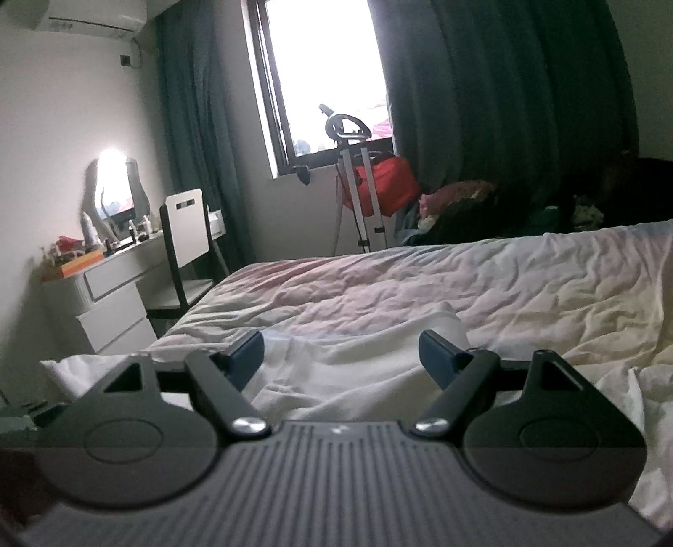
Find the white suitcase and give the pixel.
not in frame
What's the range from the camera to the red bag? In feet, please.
approx. 4.6 feet
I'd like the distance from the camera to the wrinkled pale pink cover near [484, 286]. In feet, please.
approx. 1.8 feet
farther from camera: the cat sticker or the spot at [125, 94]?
not in the image
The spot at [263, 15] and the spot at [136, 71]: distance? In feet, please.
approx. 3.2 feet
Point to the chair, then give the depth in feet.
[185, 248], 4.7 feet
